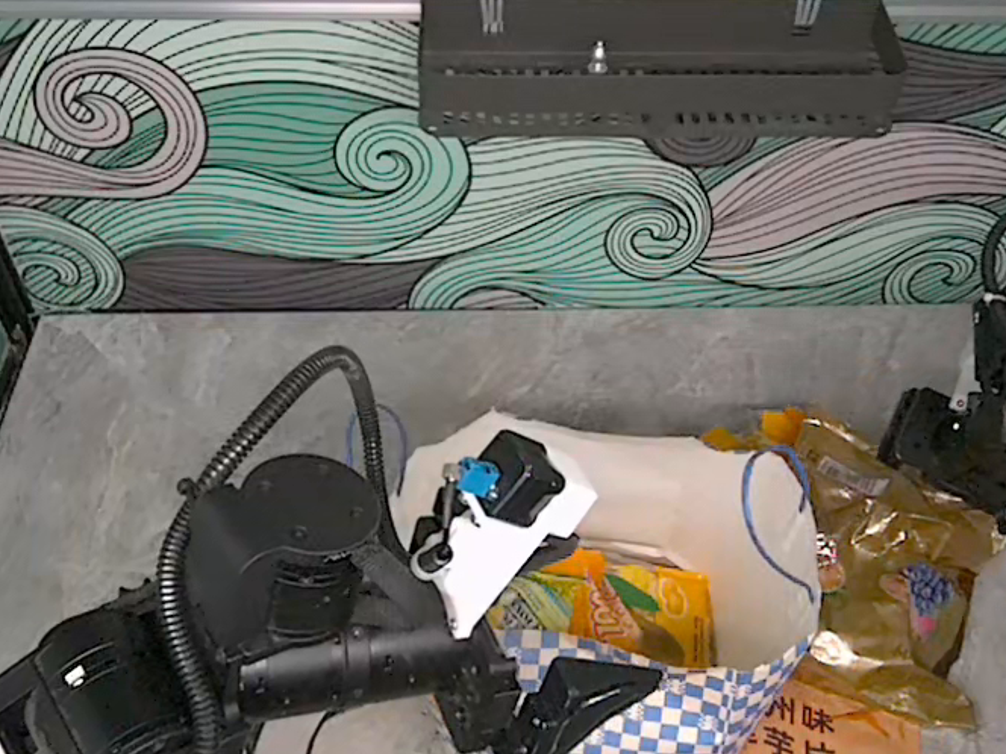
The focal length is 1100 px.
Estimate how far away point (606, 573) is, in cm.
92.8
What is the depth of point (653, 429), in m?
1.15
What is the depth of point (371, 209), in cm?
118.1
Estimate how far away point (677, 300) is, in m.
1.27
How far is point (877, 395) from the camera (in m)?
1.18
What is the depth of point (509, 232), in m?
1.21
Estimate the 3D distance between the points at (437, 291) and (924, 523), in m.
0.59
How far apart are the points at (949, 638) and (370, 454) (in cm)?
61.0
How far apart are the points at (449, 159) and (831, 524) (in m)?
0.53
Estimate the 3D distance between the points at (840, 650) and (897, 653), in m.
0.05
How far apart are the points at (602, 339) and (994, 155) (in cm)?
45.2
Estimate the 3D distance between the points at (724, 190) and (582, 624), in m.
0.53
